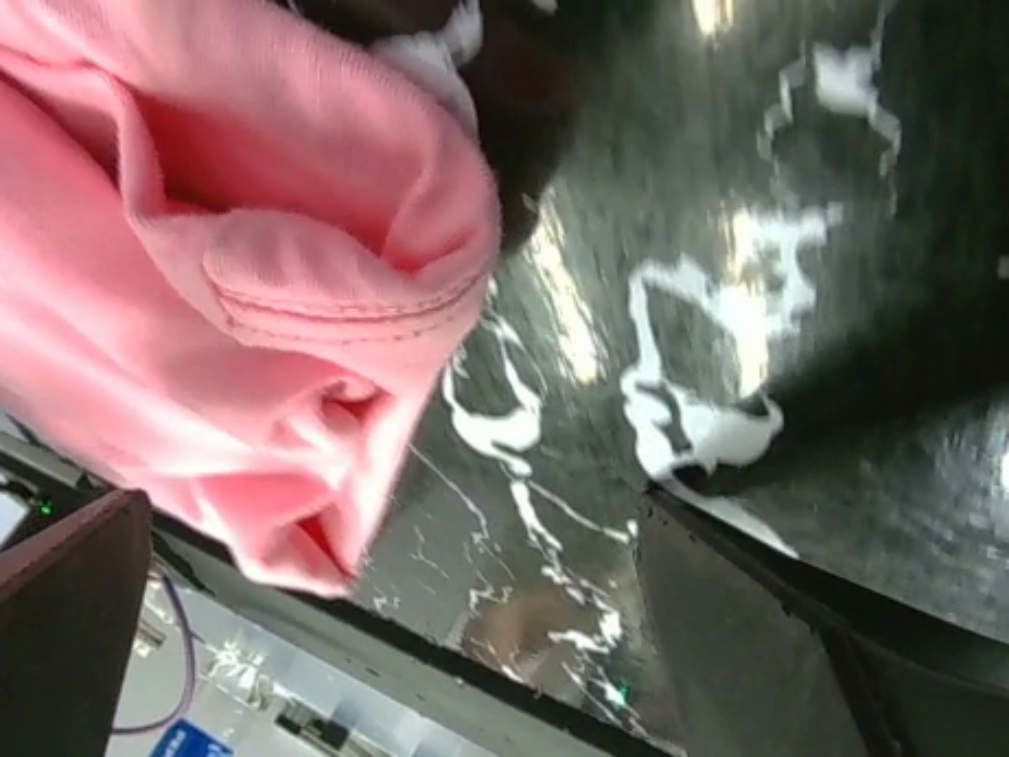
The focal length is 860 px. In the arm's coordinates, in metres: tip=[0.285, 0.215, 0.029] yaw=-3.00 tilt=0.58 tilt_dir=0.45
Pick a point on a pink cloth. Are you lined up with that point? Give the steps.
Pink cloth: at (152, 211)
Going straight down, the gripper lands at: (459, 403)
Error right in the image ~ -0.036 m
Error up in the image ~ 0.055 m
Image right, in the arm's axes = (cos(yaw), sin(yaw)) = (cos(-3.00), sin(-3.00)) = (-0.990, -0.141)
Image up, in the arm's axes = (-sin(yaw), cos(yaw)) = (0.141, -0.990)
Move = error right * image right + error up * image up = -0.036 * (-0.990, -0.141) + 0.055 * (0.141, -0.990) = (0.043, -0.049) m
New position = tip + move = (0.285, 0.215) + (0.043, -0.049) = (0.328, 0.166) m
Length of the move = sqrt(0.043**2 + (-0.049)**2) = 0.065 m
Lined up (within 0.02 m)? 0.065 >= 0.02, so no
